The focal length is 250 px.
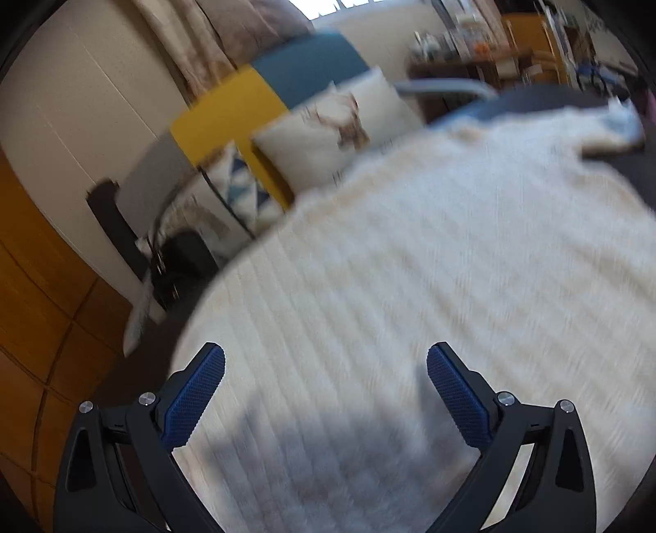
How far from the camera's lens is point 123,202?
0.766 m

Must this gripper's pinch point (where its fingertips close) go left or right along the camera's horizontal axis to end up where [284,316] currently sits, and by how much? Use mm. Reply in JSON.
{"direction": "left", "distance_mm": 32}

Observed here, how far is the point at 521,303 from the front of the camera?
112 millimetres

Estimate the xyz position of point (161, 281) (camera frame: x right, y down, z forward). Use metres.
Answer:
(-0.527, 0.024, 0.703)

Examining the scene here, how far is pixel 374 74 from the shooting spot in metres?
0.666

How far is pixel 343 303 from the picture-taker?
18.3 centimetres

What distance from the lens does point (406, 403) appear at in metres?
0.112

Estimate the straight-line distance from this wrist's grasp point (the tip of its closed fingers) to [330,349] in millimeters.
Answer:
34

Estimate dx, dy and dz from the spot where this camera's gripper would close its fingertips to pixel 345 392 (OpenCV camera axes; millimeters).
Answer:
(13, 34, 4)

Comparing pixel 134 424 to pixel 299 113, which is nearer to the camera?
pixel 134 424

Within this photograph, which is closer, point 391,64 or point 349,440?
point 349,440

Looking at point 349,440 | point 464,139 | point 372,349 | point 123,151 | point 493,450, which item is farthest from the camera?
point 123,151

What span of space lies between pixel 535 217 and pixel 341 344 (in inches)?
6.86

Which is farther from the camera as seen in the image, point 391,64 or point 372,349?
point 391,64

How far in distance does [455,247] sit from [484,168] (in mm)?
113

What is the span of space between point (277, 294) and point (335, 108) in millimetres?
690

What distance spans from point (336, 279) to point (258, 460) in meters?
0.149

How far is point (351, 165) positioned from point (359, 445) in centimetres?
72.8

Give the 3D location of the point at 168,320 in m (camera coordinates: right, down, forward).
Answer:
(-0.280, 0.084, 0.391)

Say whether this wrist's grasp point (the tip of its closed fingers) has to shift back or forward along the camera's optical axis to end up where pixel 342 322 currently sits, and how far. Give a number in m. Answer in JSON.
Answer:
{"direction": "forward", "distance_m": 0.041}

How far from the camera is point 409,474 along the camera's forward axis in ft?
0.283

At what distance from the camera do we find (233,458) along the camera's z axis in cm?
13.2

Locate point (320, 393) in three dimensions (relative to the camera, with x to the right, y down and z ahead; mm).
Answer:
(-1, 73, 141)

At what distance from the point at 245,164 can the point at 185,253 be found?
0.330 m

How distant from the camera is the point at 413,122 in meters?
0.697

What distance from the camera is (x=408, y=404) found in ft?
0.364

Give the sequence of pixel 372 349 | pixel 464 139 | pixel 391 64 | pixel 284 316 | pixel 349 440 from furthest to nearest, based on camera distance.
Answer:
pixel 391 64 > pixel 464 139 > pixel 284 316 > pixel 372 349 > pixel 349 440
